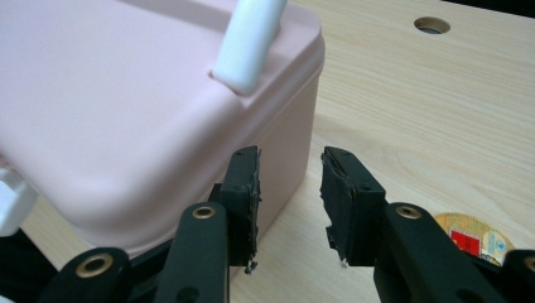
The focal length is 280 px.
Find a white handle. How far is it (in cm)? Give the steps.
Position in the image: (252, 25)
Edge pixels: (226, 33), (268, 49)
Apparent size = √((268 − 226)² + (49 − 33)²) = 45 px
Actual size ≈ 1.8 cm
Depth = focal length × actual size ÷ apparent size = 280 × 1.8 ÷ 45 = 11.2 cm
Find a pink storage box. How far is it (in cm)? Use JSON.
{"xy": [125, 129], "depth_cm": 10.7}
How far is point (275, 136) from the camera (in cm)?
15.4
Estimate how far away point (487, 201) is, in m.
0.234
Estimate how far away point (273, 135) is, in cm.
15.1
